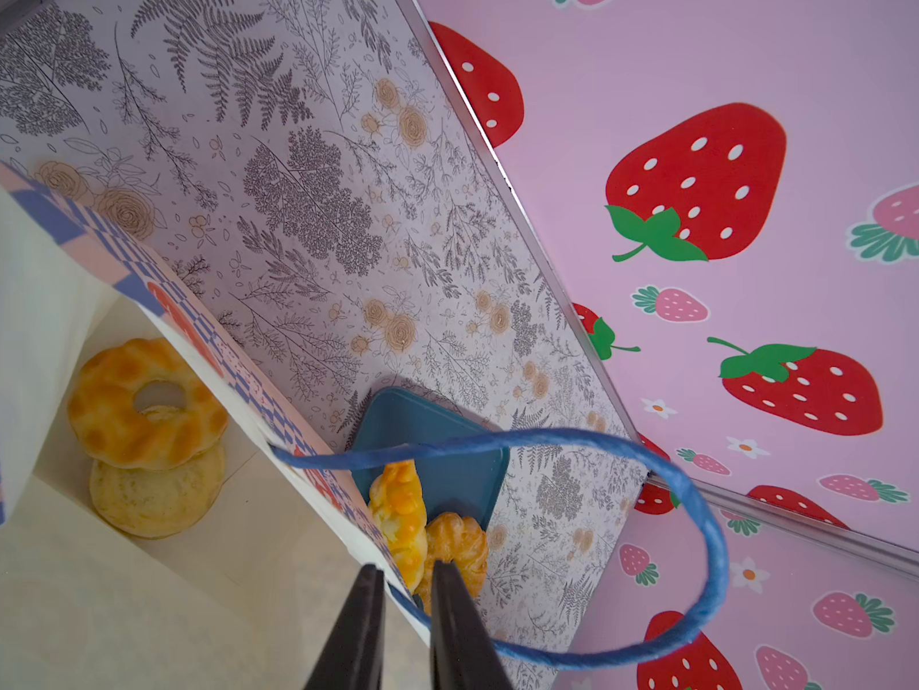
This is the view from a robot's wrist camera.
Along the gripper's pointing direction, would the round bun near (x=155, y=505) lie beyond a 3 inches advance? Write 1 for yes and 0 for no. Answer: 1
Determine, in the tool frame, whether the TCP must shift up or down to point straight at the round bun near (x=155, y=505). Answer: down
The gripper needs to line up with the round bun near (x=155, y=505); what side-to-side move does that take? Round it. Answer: left: 19 centimetres
